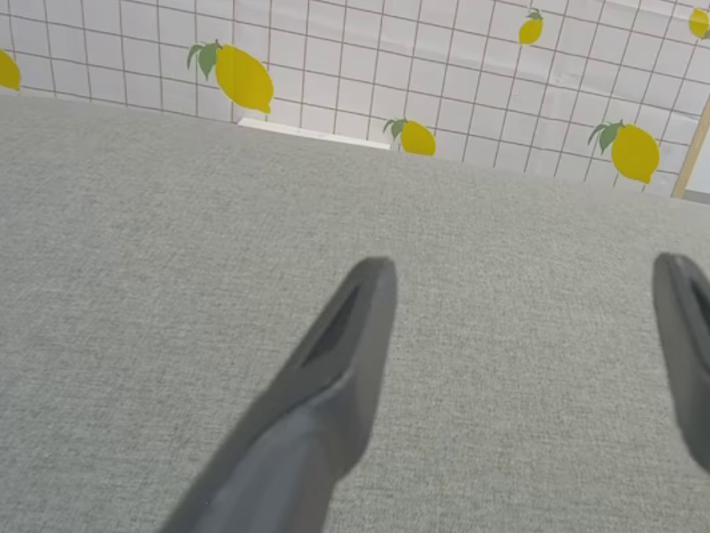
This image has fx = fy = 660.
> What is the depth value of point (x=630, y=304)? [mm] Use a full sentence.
Point (x=630, y=304) sits 323 mm from the camera.
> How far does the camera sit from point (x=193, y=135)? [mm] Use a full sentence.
Measured from the camera, point (x=193, y=135) is 460 mm away.
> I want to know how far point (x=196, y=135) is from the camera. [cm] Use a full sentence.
The camera is separated from point (x=196, y=135) by 46 cm.
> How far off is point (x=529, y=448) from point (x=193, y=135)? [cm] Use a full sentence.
In the real scene, point (x=193, y=135) and point (x=529, y=448) are separated by 32 cm, point to point.
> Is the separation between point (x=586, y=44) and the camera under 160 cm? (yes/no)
Yes.
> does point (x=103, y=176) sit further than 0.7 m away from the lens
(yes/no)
No.
